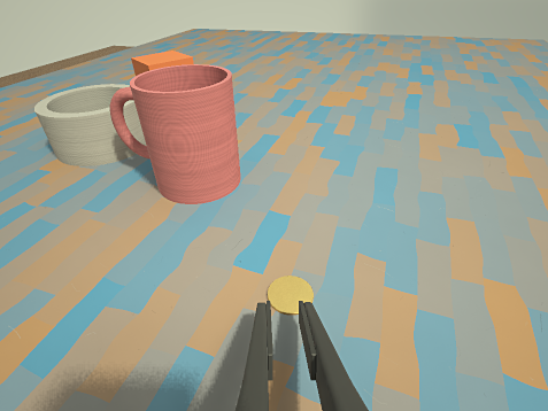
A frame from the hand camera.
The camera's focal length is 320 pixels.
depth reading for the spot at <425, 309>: 172 mm.
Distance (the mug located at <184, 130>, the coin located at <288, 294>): 125 mm.
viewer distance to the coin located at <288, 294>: 178 mm.
